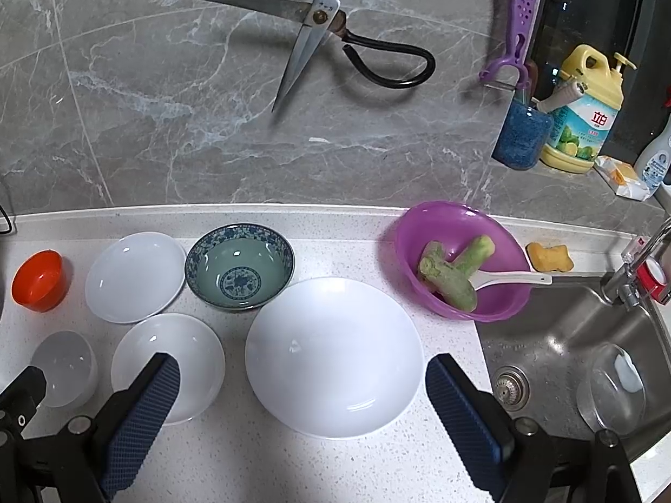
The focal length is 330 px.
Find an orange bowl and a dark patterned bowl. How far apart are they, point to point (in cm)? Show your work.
Orange bowl: pixel (40, 284), depth: about 42.3 cm
Dark patterned bowl: pixel (238, 265), depth: about 46.7 cm
Difference across the image: about 34.5 cm
Depth difference = 46.7 - 42.3 = 4.4 cm
Total distance = sqrt(difference across the image^2 + depth difference^2) = sqrt(34.5^2 + 4.4^2) = 34.8 cm
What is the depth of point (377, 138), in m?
0.398
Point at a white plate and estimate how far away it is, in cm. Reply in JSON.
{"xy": [334, 353], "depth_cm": 39.5}
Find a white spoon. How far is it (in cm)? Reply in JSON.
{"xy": [479, 279], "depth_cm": 43.1}
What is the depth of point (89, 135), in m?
0.366
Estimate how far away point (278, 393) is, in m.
0.359
